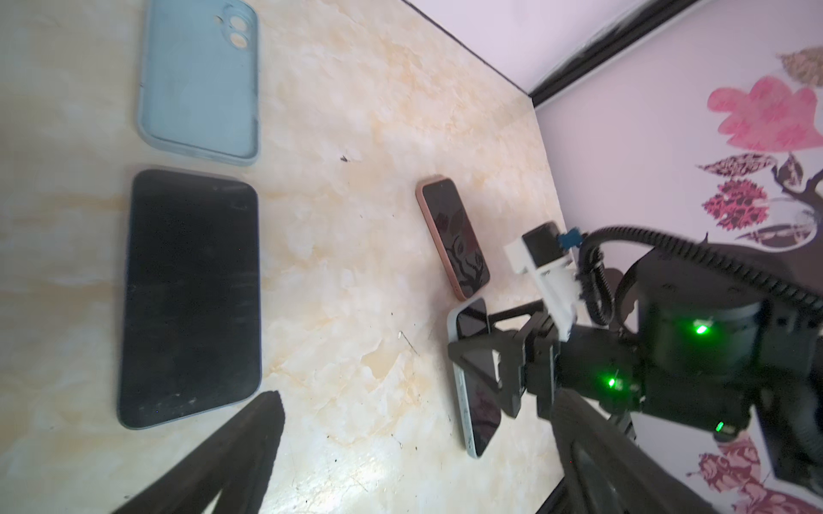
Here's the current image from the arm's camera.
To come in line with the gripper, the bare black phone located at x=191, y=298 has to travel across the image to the right.
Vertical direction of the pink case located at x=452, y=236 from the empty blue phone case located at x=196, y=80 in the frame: down
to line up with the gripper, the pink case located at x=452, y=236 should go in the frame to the left.
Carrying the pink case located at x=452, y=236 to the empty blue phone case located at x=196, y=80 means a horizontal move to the left in the frame.
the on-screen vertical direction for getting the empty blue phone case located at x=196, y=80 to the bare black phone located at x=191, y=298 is down
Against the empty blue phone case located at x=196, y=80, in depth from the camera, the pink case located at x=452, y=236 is farther.
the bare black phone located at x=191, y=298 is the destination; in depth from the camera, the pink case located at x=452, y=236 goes closer
